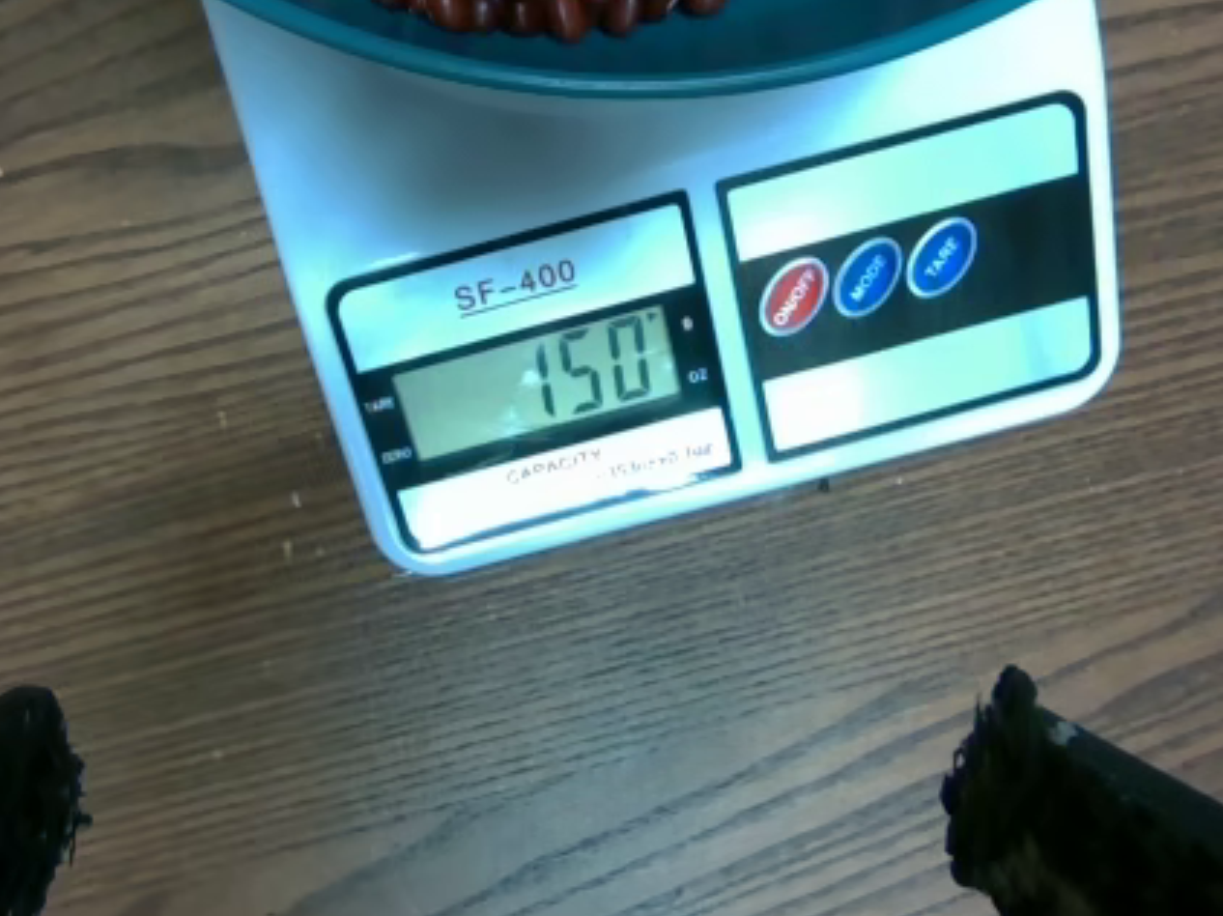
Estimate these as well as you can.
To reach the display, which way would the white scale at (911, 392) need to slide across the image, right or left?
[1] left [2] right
[1]
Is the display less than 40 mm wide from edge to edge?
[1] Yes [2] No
[1]
